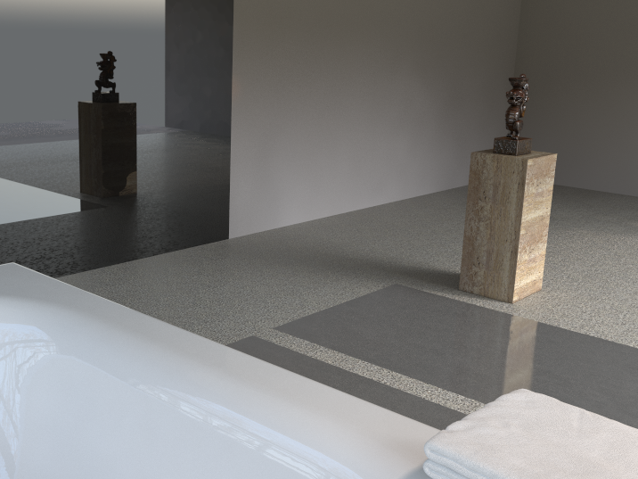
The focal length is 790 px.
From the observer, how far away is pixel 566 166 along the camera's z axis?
284 inches

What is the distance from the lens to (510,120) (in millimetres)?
3804

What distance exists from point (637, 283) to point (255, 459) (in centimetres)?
333

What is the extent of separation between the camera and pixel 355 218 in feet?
18.1

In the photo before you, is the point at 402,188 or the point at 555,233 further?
the point at 402,188

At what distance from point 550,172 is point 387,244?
1.23m

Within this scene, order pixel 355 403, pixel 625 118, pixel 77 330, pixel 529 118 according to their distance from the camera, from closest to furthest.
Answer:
pixel 355 403, pixel 77 330, pixel 625 118, pixel 529 118

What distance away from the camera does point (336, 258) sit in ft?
14.8

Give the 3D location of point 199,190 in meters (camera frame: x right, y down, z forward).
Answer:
(-0.69, -0.28, 4.54)

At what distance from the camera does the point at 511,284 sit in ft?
12.6

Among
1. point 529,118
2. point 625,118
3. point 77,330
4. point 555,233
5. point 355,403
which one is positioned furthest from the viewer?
point 529,118

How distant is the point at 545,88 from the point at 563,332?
4204 millimetres

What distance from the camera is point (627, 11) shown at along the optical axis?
21.9ft

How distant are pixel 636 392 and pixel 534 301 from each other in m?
1.02

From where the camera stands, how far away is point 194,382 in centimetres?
166

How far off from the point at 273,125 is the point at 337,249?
0.90 m

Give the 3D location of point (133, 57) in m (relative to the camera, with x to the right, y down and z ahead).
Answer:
(-0.95, -0.93, 3.99)

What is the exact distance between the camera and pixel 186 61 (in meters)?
4.28

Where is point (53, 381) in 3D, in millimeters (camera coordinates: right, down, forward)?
(-651, 347, 1907)

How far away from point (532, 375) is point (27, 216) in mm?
2368

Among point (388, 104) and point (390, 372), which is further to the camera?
point (388, 104)

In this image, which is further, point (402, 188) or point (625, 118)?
point (625, 118)

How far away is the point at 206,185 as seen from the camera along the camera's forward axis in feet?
15.0
